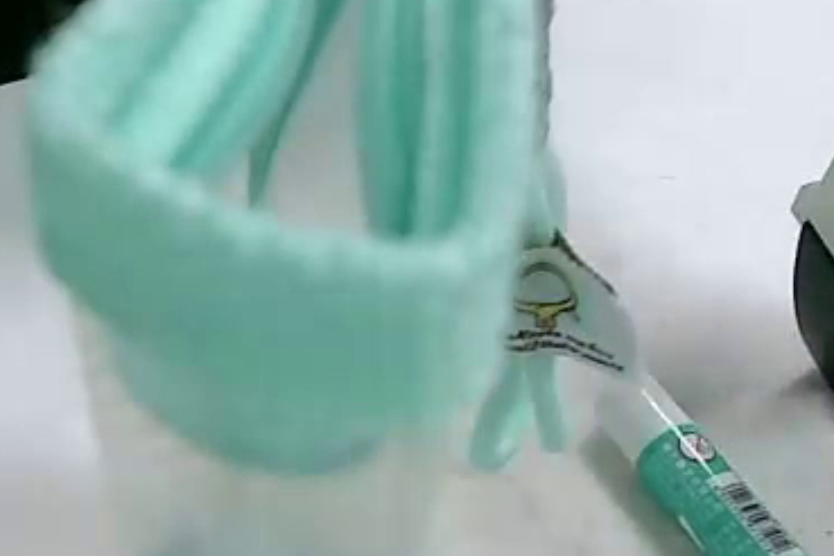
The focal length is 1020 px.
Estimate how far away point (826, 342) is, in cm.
29.1
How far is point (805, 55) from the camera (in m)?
0.418
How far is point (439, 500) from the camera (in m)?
0.290
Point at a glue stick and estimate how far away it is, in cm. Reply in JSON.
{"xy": [681, 468], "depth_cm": 27.5}
